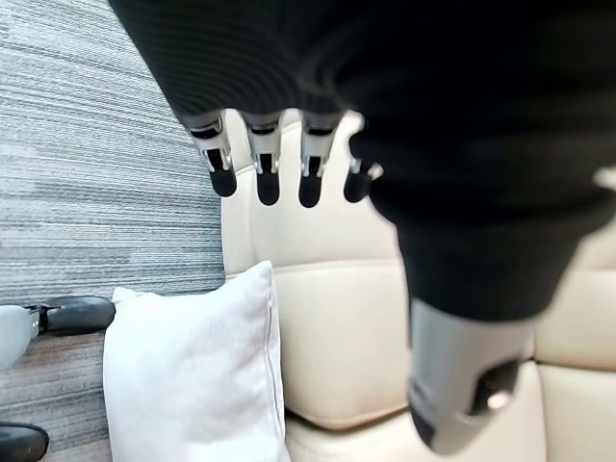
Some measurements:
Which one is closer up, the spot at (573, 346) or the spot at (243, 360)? spot at (243, 360)
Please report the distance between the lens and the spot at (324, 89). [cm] 6.7
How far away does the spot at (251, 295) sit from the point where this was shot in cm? 33.1
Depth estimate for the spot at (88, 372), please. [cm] 51.7
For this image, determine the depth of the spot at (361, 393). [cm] 35.9
